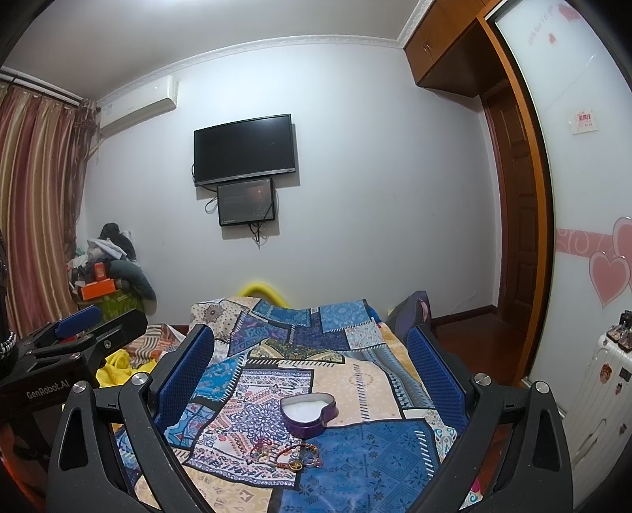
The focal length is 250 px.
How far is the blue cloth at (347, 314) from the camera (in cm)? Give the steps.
Physical size ≈ 18.8 cm
Endpoints: (321, 319), (366, 311)
Size in pixels = √((366 − 321)² + (319 − 311)²) = 46 px
Depth = focal length × physical size / size in pixels = 250 × 18.8 / 46 = 102.2 cm
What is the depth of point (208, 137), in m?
1.483
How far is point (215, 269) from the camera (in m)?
1.698
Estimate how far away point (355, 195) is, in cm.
163.1
